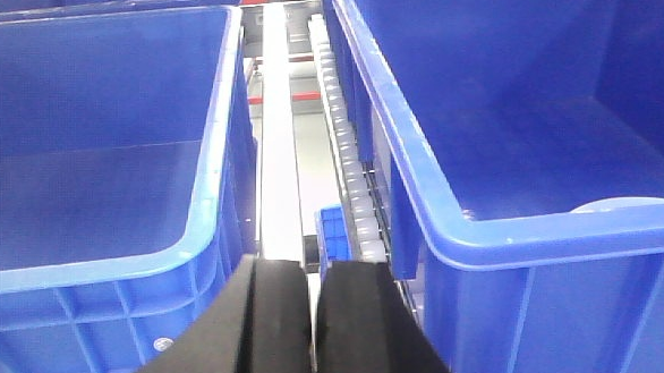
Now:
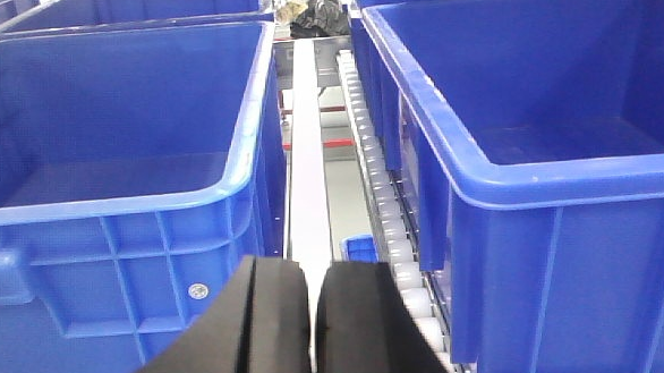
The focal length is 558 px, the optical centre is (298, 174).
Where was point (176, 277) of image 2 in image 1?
[138, 335]
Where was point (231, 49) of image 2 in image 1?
[196, 36]
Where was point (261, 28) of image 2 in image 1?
[226, 15]
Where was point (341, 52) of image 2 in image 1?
[313, 17]
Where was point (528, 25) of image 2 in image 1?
[504, 7]
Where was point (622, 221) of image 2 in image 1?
[595, 272]
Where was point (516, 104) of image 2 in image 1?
[490, 87]
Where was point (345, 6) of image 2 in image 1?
out of view
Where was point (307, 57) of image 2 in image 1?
[278, 24]
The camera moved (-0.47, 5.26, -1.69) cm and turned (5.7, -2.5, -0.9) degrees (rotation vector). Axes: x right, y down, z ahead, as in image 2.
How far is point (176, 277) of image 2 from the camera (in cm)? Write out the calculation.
In image 1: (138, 335)
Lens distortion: small
With the camera's turn undone = (138, 335) rotated by (-5.7, 2.5, 0.9) degrees = (156, 392)
Shift in y = 392 - 277 = 115 px
Pixels from centre = 392 - 174 = 218 px
Depth = (focal length * move down - pixels from centre * move ahead) / shift = (558 * 5.26 - 218 * (-1.69)) / 115 = (2935.08 - (-368.42)) / 115 = 3303.5 / 115 = 28.7 cm
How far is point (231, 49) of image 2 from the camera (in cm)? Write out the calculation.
In image 1: (196, 36)
Lens distortion: small
With the camera's turn undone = (196, 36) rotated by (-5.7, 2.5, 0.9) degrees = (224, 93)
Shift in y = 93 - 49 = 44 px
Pixels from centre = 93 - 174 = -81 px
Depth = (focal length * move down - pixels from centre * move ahead) / shift = (558 * 5.26 - (-81) * (-1.69)) / 44 = (2935.08 - 136.89) / 44 = 2798.19 / 44 = 63.6 cm
